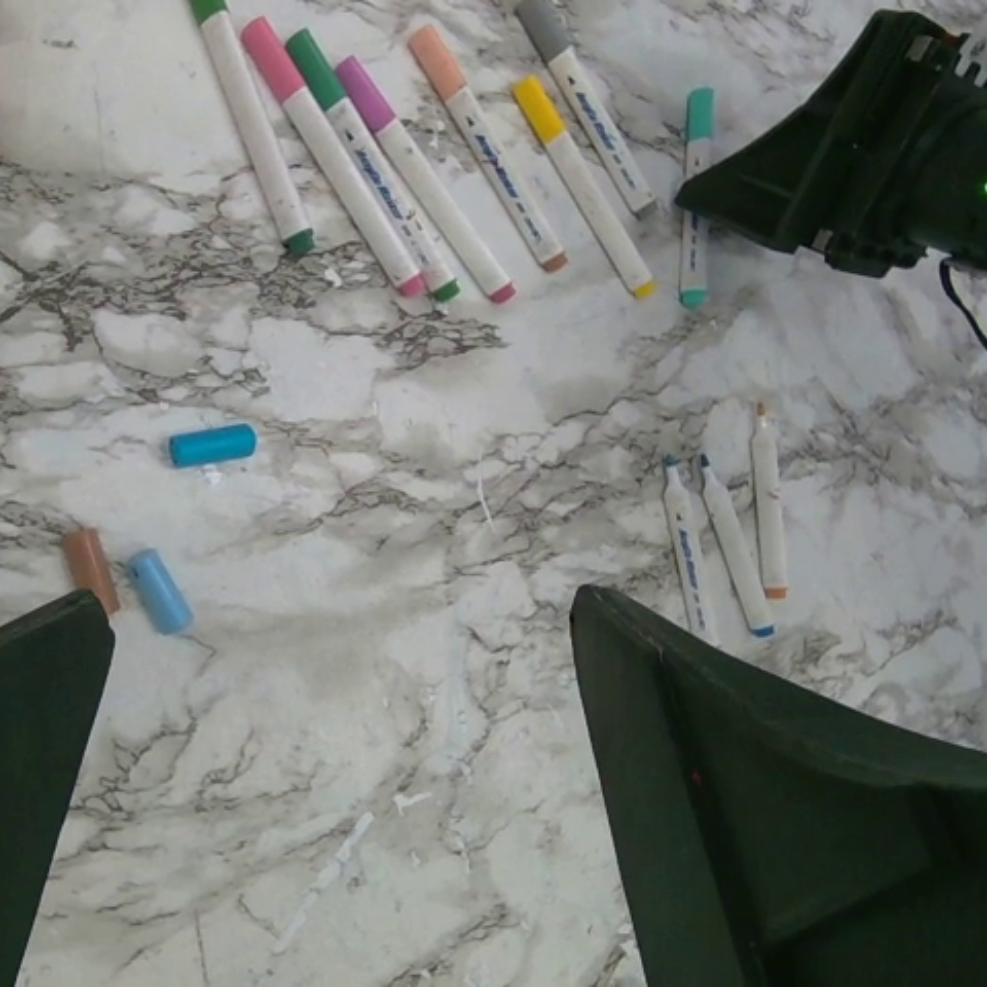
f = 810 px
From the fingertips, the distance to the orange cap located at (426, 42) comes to 30.2 cm.
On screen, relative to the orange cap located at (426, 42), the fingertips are lower.
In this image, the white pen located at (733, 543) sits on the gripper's right.
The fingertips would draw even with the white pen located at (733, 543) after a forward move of 18.4 cm.
